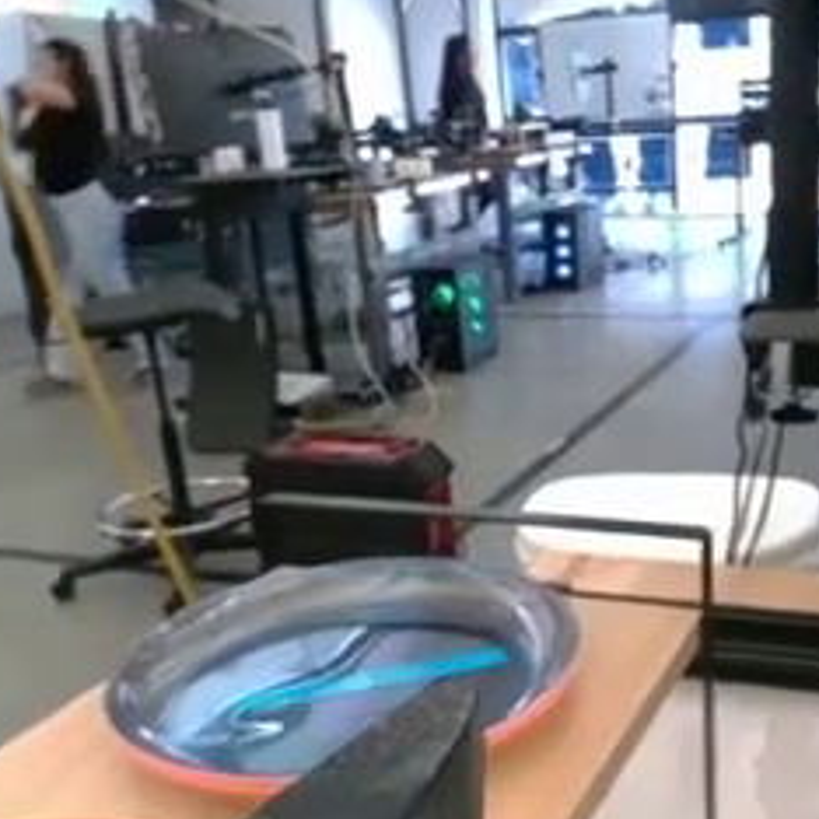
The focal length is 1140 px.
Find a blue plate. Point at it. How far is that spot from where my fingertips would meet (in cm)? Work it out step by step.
Where the fingertips would meet: at (678, 744), depth ≈ 11.0 cm
Blue plate: at (334, 663), depth ≈ 39.9 cm
Forward = object depth - fingertip depth = 39.9 - 11.0 = 28.9 cm
Right of the fingertips ≈ -9.4 cm
Down from the fingertips ≈ 2.2 cm
Total distance = sqrt(forward^2 + right^2 + down^2) = sqrt(28.9^2 + (-9.4)^2 + 2.2^2) = 30.5 cm
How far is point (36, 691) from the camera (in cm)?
245.0
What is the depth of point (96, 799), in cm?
34.1
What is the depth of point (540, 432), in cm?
372.8
